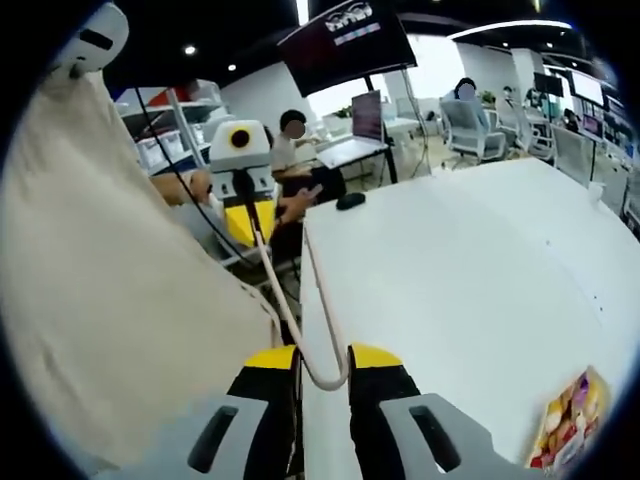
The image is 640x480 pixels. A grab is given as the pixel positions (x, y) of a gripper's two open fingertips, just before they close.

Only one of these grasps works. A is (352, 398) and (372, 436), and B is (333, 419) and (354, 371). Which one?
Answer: B

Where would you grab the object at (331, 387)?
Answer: [[329, 413], [348, 374]]

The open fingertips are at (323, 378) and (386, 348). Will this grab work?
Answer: No

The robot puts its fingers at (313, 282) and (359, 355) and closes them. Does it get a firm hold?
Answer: Yes

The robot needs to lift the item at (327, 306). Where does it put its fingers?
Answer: [[317, 319], [349, 306]]

